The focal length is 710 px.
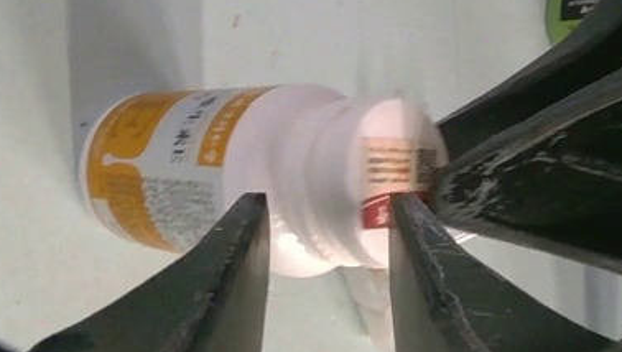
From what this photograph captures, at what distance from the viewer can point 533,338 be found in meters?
0.08

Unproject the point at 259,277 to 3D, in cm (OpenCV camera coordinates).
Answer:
(-0.9, 1.7, 12.2)

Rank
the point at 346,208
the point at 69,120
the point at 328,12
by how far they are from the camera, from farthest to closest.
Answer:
the point at 328,12, the point at 69,120, the point at 346,208

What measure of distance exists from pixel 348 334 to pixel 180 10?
0.523 ft

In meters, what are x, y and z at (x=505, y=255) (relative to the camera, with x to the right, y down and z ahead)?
(0.115, 0.047, 0.418)

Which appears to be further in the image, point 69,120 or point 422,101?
point 422,101

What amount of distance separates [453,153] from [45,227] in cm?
12.2

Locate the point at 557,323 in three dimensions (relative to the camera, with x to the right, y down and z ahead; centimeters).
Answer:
(2.9, 1.7, 8.3)

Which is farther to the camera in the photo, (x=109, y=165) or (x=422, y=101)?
(x=422, y=101)

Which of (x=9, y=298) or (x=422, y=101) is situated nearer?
(x=9, y=298)

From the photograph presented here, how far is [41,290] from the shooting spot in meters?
0.21

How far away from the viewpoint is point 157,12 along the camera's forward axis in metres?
0.24

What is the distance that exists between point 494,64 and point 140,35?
231 mm

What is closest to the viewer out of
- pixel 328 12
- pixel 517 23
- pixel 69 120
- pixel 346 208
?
pixel 346 208

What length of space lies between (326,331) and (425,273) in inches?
8.44

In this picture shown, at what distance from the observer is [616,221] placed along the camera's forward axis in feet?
0.56

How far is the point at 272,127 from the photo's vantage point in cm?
16.7

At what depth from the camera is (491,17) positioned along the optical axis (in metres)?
0.39

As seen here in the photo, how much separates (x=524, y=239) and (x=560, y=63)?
55mm

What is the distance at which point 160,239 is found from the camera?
198mm

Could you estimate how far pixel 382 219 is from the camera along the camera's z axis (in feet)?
0.52

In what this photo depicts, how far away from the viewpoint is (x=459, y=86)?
373mm

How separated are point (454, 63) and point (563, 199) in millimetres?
211
